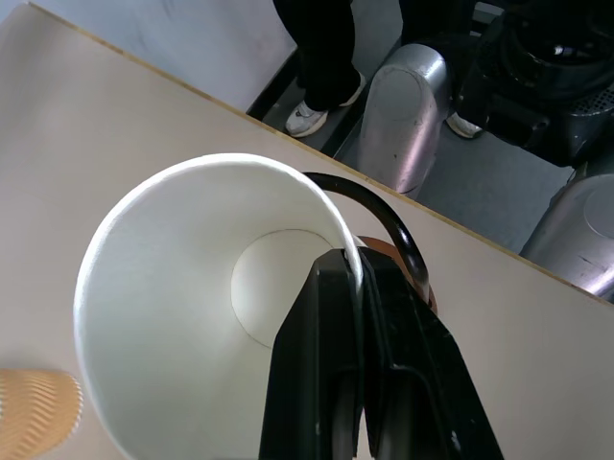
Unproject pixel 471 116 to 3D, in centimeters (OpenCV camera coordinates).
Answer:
(16.5, -11.6, 37.9)

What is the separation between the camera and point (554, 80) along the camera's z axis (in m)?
0.30

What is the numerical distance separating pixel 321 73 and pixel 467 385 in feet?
2.96

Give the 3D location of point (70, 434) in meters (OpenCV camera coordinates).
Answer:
(-0.176, 0.151, 0.278)

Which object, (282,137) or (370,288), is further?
(282,137)

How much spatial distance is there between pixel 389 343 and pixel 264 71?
1.00m

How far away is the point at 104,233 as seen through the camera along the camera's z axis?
0.08m

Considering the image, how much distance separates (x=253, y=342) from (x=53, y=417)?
21.4cm

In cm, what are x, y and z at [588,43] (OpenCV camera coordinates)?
(20.7, -13.9, 27.7)

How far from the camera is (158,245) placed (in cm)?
10.3

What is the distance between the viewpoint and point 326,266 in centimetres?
7.8

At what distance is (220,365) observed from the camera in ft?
0.41

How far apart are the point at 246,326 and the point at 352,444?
0.09 m

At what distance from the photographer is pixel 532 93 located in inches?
12.55

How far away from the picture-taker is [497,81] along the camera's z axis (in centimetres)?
33.0

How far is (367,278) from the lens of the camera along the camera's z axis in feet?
0.24

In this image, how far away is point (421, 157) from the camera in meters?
0.41

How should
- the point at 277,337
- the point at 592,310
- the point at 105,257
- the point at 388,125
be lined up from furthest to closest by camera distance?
the point at 388,125 > the point at 592,310 > the point at 105,257 > the point at 277,337

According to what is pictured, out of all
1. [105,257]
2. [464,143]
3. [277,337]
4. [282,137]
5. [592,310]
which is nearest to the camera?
[277,337]

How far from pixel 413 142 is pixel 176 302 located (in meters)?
0.34

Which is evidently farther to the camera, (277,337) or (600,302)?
(600,302)

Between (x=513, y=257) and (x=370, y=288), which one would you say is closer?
(x=370, y=288)

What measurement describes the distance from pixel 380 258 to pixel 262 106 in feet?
3.29
